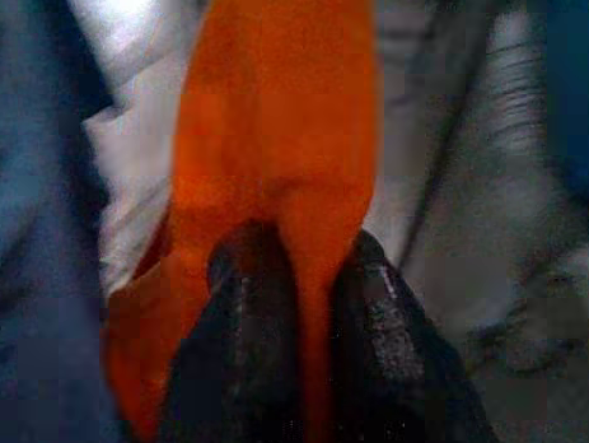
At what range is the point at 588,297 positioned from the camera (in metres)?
0.40

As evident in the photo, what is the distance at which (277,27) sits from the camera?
7.6cm

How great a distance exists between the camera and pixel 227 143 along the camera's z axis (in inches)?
3.47

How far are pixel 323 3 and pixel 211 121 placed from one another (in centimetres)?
2.9

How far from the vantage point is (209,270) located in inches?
3.51

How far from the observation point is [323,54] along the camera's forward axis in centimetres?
7.5

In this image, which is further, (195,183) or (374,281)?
(195,183)

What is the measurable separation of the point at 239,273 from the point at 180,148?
0.143ft

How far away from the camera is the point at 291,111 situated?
7.5 centimetres

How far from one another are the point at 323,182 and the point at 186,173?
0.130ft

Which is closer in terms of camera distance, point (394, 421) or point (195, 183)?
point (394, 421)

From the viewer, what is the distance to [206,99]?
9.2 centimetres

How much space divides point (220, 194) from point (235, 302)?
0.04 meters

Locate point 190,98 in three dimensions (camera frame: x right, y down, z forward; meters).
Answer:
(-0.020, -0.023, 0.095)

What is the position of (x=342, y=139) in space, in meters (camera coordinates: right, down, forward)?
(0.007, -0.012, 0.073)

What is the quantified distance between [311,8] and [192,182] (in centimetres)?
4.1

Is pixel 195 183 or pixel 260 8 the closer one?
pixel 260 8

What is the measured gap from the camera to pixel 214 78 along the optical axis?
0.289 ft

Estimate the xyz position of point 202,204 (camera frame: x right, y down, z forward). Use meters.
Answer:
(-0.018, -0.003, 0.099)

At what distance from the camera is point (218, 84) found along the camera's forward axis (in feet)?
0.29
